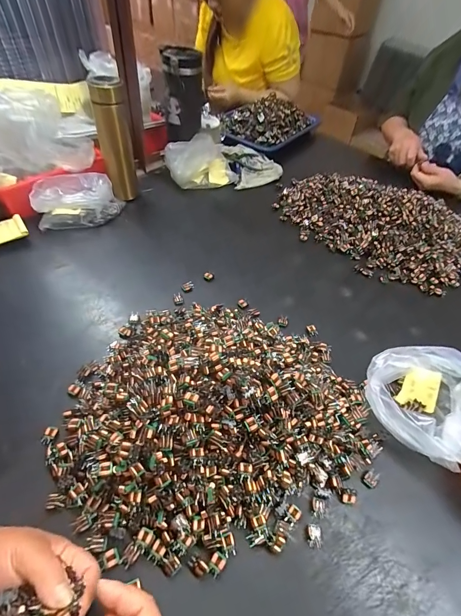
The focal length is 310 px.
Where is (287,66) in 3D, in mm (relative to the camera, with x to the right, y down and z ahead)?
(193, -817, 1064)

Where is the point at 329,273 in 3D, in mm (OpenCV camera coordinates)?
(197, -69, 628)

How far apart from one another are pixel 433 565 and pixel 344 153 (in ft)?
3.421

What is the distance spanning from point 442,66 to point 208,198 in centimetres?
66.8

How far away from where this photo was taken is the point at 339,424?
15.85 inches

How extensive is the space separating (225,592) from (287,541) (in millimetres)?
77

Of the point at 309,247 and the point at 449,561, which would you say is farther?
the point at 309,247

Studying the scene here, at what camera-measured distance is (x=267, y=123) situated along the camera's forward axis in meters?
0.922

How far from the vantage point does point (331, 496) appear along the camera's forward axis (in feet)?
1.204

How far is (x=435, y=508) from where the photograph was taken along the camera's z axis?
0.376 metres

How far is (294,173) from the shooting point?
1016mm

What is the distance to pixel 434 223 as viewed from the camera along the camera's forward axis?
0.655 meters

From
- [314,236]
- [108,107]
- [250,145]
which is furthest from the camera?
[250,145]

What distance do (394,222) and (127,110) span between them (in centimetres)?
58.1

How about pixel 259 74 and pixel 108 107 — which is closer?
pixel 108 107

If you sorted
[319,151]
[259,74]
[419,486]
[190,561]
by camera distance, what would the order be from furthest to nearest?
[259,74] → [319,151] → [419,486] → [190,561]

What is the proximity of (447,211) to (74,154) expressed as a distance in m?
0.798

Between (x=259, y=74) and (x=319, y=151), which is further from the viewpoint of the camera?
(x=259, y=74)

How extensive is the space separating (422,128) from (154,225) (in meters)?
0.741

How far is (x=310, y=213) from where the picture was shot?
72.0cm

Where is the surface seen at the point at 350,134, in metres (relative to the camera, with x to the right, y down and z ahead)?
(0.740, -1.067, 1.936)

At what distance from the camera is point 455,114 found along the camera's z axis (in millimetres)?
774

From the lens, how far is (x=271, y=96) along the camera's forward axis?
974 mm
